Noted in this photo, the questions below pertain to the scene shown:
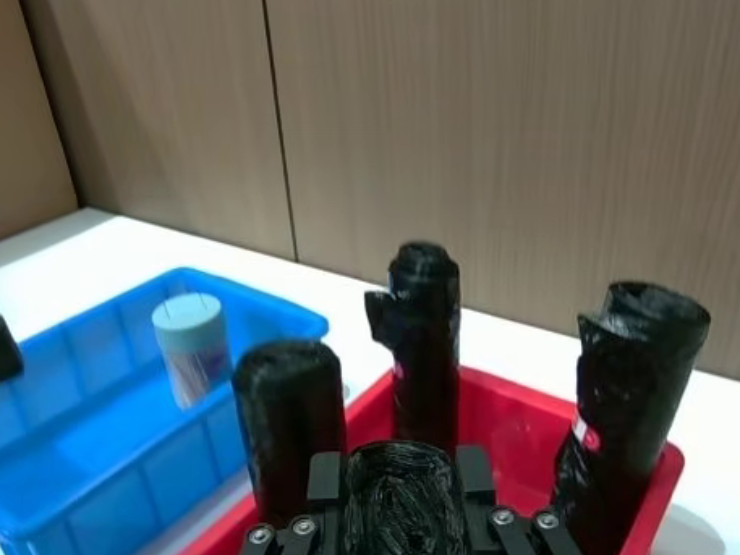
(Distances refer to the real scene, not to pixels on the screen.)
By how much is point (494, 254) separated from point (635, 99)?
0.590ft

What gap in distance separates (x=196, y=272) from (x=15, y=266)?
1.123 ft

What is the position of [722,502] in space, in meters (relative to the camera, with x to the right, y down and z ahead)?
(0.221, 0.141, 0.391)

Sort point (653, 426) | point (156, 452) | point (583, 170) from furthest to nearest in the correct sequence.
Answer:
1. point (583, 170)
2. point (156, 452)
3. point (653, 426)

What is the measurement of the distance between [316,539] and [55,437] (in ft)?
1.336

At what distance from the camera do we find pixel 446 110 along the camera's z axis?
0.538 meters

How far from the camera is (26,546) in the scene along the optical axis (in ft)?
1.076

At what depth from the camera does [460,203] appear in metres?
0.569

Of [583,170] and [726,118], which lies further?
[583,170]

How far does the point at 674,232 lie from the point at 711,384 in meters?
0.126

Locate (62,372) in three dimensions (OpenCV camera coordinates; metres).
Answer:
(-0.234, 0.073, 0.489)

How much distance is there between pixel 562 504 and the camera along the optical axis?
328 millimetres

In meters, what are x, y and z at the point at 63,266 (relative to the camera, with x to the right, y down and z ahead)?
(-0.357, -0.013, 0.750)

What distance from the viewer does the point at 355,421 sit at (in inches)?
14.83

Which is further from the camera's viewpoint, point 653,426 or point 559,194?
point 559,194

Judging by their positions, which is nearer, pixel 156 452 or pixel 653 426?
pixel 653 426

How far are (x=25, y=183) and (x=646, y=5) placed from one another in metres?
0.757

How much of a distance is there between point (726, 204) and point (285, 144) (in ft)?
1.342

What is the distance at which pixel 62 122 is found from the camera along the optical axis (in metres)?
0.852

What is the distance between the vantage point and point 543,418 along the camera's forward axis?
37.2cm

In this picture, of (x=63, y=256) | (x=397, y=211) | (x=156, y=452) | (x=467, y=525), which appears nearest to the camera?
(x=467, y=525)

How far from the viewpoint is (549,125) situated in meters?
0.493

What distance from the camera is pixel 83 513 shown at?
33.8 centimetres
